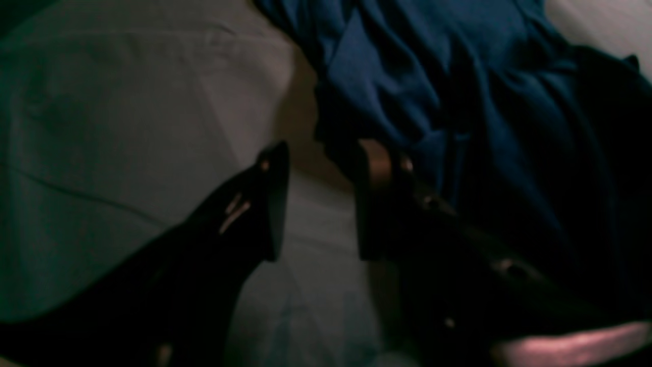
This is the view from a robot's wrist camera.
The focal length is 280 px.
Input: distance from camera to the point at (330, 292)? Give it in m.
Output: Seen from the camera, the point at (330, 292) lies at a depth of 0.148 m.
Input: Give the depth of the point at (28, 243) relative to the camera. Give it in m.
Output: The point at (28, 243) lies at roughly 0.157 m from the camera.
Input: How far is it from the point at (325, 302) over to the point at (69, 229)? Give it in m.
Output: Taking depth into account, the point at (325, 302) and the point at (69, 229) are 0.156 m apart.
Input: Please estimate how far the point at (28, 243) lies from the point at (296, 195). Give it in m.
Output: The straight-line distance between the point at (28, 243) and the point at (296, 195) is 0.157 m.
